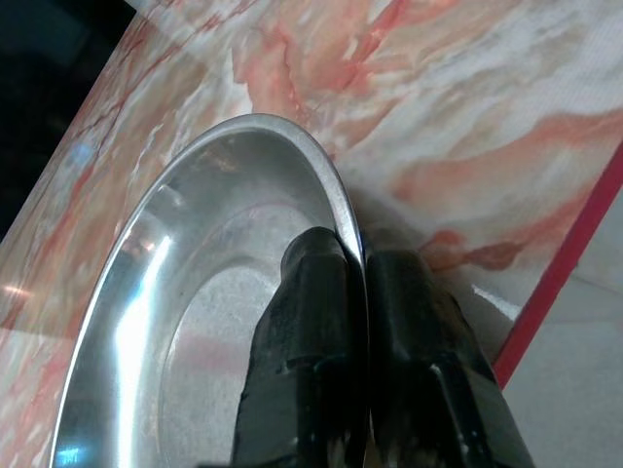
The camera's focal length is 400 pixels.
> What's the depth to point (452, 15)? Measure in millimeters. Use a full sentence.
The z-distance from the camera to point (452, 15) is 160 mm.
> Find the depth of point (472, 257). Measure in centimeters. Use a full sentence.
Point (472, 257) is at a depth of 11.1 cm.
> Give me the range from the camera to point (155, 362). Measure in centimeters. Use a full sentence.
The camera is separated from point (155, 362) by 19.4 cm.
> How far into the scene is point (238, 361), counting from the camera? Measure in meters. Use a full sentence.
The distance between the lens and point (238, 361) is 0.154 m.
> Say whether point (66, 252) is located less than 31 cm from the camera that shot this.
no
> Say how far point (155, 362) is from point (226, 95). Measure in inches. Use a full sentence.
A string stretched from point (155, 362) to point (226, 95) would measure 7.7 in.
